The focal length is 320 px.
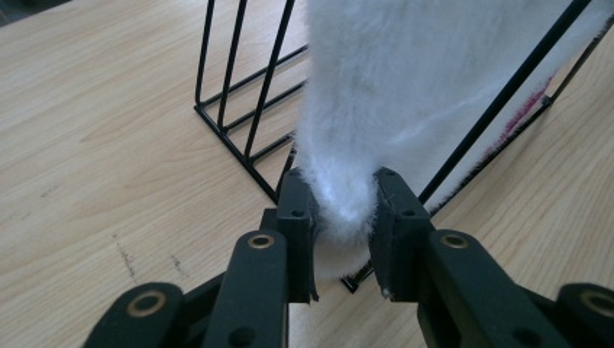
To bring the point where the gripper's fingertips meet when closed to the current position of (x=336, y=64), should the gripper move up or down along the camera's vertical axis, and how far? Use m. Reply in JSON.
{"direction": "up", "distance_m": 0.036}

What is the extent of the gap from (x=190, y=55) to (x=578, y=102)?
0.29m

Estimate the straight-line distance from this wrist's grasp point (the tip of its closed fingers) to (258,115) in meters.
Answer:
0.09

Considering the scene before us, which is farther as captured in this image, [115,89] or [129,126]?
[115,89]

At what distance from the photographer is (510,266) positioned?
160 millimetres

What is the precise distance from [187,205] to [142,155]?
5.2cm

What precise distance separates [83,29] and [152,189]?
0.20m

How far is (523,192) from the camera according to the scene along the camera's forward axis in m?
0.18

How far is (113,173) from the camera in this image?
19.7 centimetres

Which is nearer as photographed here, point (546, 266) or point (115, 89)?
point (546, 266)

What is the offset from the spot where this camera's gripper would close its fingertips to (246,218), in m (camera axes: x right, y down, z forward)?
(-0.044, 0.018, 0.066)

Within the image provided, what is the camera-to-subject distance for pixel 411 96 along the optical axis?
3.60 inches

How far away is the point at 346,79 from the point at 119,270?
0.516 feet

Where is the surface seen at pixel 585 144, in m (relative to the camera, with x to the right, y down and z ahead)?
(0.177, -0.019, 0.198)

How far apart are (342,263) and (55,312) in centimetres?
15.3

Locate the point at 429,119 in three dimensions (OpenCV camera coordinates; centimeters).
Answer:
(3.8, -1.7, 9.8)

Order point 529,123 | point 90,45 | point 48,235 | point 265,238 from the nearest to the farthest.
point 265,238 → point 48,235 → point 529,123 → point 90,45

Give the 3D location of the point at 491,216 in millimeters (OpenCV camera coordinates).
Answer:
(103, 24, 175)

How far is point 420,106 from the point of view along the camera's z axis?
0.09 meters

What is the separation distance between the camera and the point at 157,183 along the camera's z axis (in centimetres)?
19.3

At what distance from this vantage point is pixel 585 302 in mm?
52

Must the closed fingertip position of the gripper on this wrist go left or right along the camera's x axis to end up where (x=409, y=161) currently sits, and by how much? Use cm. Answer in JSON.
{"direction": "right", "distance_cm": 2.4}

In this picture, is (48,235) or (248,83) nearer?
(48,235)

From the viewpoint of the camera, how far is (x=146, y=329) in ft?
0.16

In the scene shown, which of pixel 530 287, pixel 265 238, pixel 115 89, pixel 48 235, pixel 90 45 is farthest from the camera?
pixel 90 45

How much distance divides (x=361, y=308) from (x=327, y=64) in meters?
0.12

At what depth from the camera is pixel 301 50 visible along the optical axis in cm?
25.3
